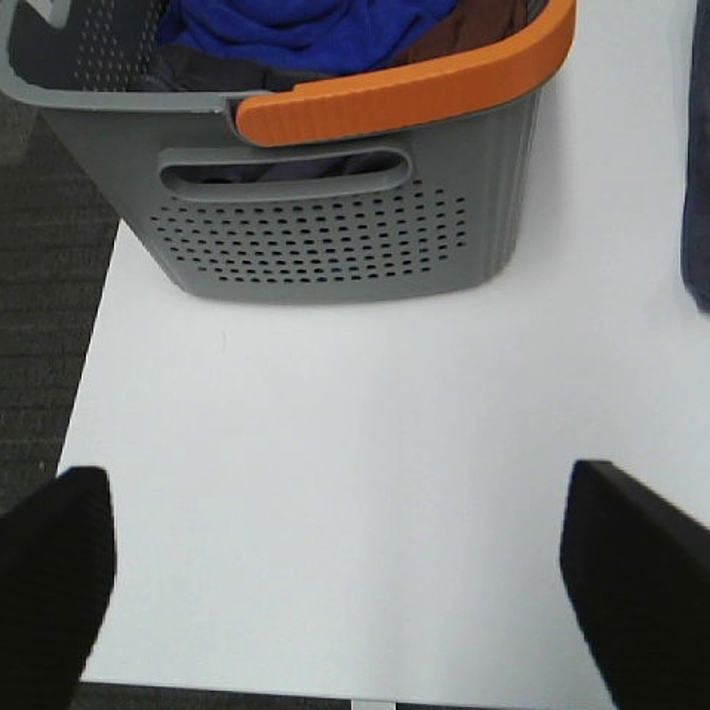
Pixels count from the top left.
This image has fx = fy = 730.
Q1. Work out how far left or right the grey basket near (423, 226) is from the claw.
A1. 50 mm to the right

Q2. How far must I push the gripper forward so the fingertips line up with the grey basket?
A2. 276 mm

